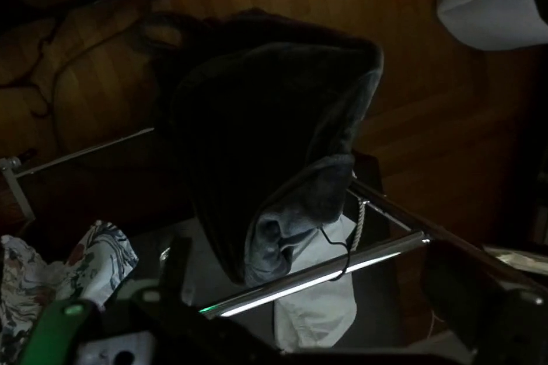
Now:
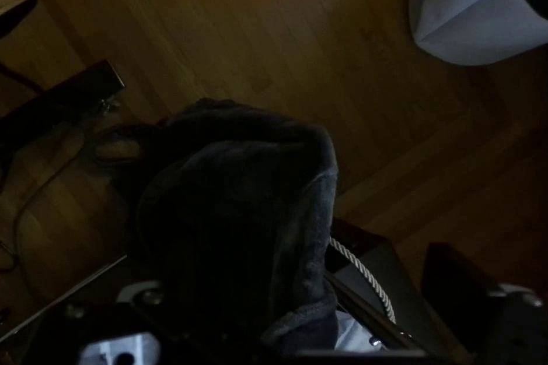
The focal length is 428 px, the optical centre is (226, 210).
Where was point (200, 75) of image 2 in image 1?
out of view
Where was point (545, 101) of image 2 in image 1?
[520, 95]
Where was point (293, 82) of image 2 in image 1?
[328, 18]
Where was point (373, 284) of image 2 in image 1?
hidden
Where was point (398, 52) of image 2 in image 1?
[420, 18]
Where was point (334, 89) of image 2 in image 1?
[359, 35]
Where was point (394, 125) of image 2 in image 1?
[397, 81]
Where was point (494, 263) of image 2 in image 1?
[438, 217]
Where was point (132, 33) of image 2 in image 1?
out of view
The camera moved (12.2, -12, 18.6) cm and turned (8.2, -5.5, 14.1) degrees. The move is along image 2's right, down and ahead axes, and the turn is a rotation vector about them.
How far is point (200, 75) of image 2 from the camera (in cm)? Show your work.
Same point in image 1: out of view, so can't triangulate
Estimated depth ~ 110.1 cm
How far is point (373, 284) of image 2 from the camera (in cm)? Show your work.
Same point in image 1: hidden, so can't triangulate
Estimated depth ~ 72.9 cm
